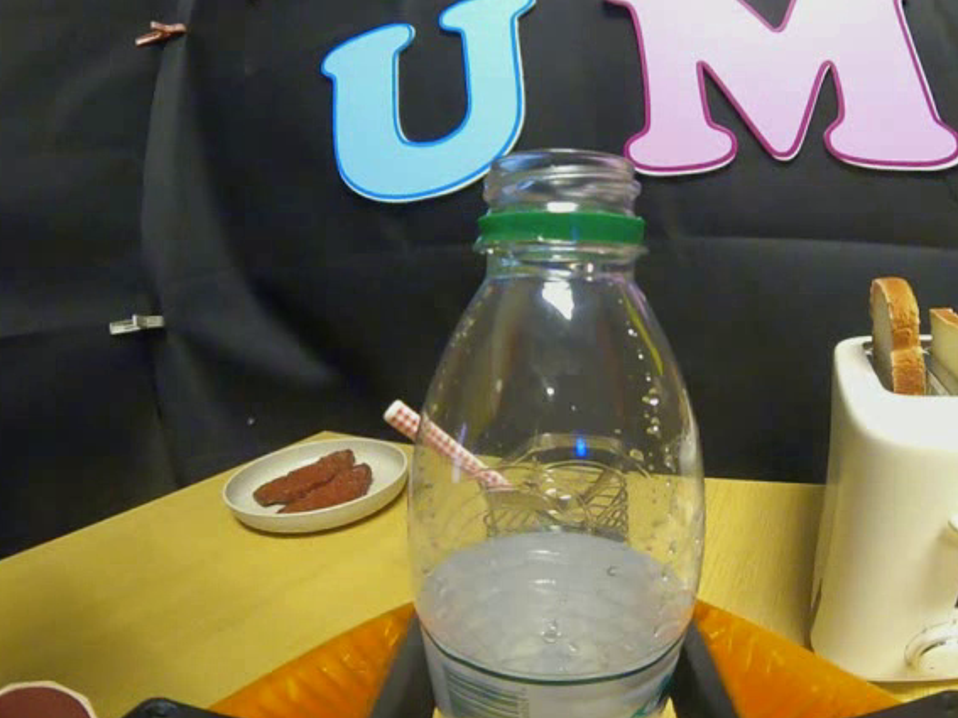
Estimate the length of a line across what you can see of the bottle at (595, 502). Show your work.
Physical size ≈ 5.6 cm
Endpoints: (409, 502), (703, 502)
Size in the image = 703 - 409 = 294 px
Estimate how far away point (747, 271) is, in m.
0.485
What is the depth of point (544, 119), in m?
0.526
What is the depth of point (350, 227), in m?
0.673
